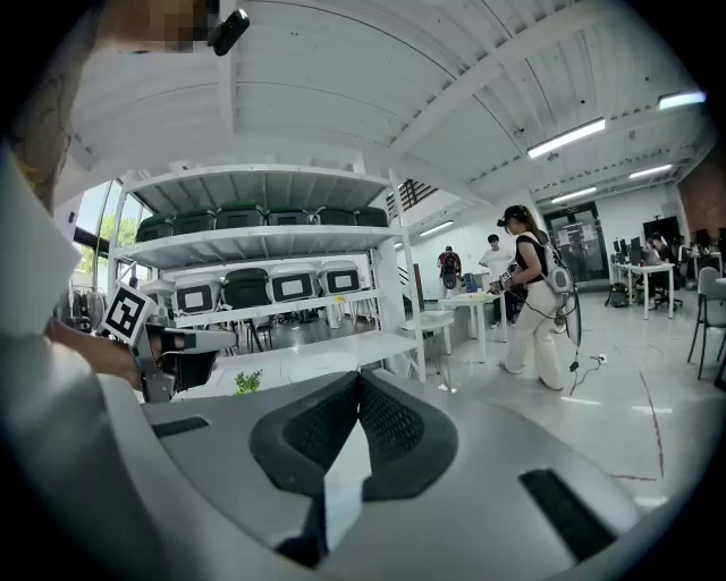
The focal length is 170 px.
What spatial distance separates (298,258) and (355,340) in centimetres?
93.0

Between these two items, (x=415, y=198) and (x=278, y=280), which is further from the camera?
(x=415, y=198)

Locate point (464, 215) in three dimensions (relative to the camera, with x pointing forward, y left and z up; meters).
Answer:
(4.283, -2.872, 2.049)

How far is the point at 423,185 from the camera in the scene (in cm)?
430.9

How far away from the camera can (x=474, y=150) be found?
2.03 m

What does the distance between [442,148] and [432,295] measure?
4.19 meters

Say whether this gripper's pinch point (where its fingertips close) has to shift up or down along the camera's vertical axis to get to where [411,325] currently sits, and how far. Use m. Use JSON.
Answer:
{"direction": "down", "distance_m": 0.311}

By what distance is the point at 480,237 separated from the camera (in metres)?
3.97

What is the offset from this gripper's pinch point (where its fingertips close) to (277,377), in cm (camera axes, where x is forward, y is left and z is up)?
(73.2, 47.7, -45.4)

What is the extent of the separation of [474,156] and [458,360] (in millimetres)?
3210

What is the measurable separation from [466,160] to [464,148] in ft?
1.22

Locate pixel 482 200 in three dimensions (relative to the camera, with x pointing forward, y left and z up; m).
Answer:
(3.310, -2.791, 2.034)

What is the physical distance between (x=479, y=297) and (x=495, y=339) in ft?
3.15

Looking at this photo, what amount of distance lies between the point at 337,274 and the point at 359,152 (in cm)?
166.0

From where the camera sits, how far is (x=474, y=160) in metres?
2.30

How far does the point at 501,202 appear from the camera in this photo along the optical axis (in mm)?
3370

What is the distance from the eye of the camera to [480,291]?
2.06 metres

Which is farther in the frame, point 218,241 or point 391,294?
point 391,294

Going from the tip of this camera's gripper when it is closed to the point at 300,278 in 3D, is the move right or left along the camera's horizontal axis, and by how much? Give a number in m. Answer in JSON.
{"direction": "left", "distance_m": 0.393}

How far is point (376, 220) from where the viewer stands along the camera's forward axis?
1.32 m

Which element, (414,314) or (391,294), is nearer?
(414,314)

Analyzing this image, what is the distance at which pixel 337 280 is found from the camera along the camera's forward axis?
1.19m

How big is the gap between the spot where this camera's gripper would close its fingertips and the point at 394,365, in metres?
1.76

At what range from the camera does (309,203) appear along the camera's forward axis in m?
1.44

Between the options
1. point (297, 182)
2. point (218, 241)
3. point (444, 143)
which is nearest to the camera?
point (218, 241)

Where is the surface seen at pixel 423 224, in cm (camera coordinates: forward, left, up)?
(492.9, -183.3, 192.1)

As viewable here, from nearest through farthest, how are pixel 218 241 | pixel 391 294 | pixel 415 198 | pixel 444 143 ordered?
pixel 218 241 < pixel 391 294 < pixel 444 143 < pixel 415 198
